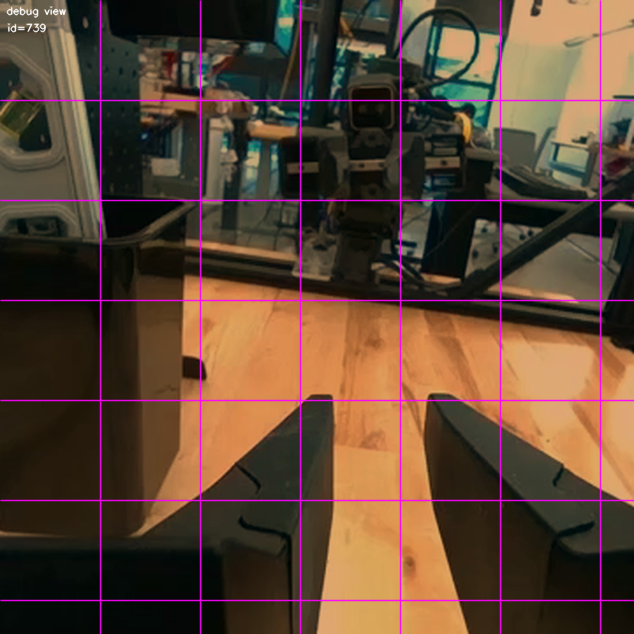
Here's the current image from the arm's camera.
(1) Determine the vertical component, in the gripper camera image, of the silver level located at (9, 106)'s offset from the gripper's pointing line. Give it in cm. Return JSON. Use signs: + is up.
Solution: {"up_cm": 5.9}
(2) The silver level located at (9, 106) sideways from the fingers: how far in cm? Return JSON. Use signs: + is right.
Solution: {"right_cm": -12.8}
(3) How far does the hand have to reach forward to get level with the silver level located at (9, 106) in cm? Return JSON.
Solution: {"answer_cm": 12.0}
